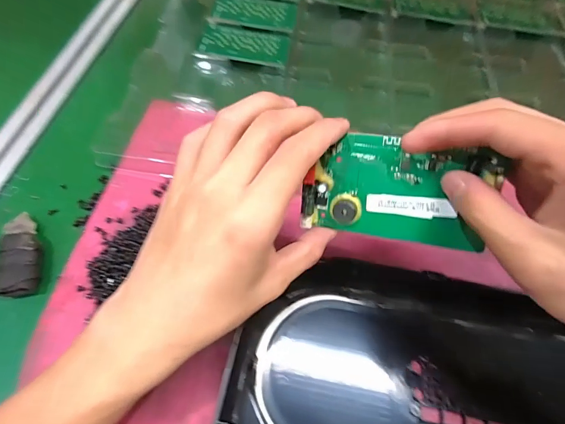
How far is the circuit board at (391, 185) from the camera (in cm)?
20.2
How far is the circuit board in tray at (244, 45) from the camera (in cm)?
43.4
